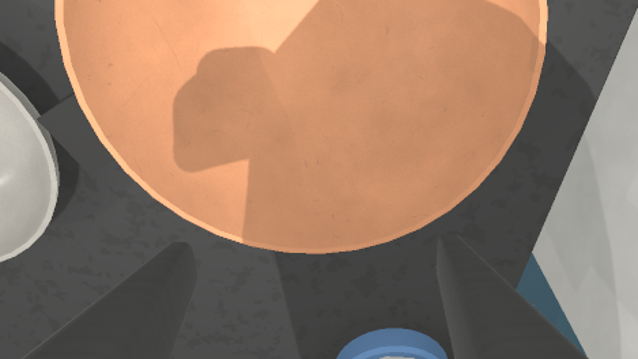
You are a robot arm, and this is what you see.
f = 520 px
* **Up/down (gripper camera) from the gripper axis to the bowl near [302, 31]:** Up
* **Up/down (gripper camera) from the gripper axis to the spot at pixel [246, 287]:** Down
* **gripper lateral delta to the bowl near [302, 31]:** 1.7 centimetres to the left
* **the spot at pixel [45, 80] sideways distance from gripper:** 16.0 centimetres to the left
* **end effector lateral offset to the spot at pixel [246, 287]:** 6.5 centimetres to the left
* **tool tip to the bowl near [302, 31] along axis:** 17.7 centimetres
